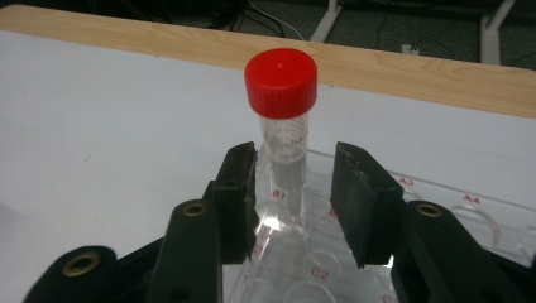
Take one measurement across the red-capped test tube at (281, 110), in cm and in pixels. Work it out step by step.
Real size ≈ 4.4 cm
Endpoints: (281, 48), (281, 187)
Size in pixels = 187 - 48 = 139 px
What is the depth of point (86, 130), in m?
0.251
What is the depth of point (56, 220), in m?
0.198
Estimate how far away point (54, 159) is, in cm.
23.3
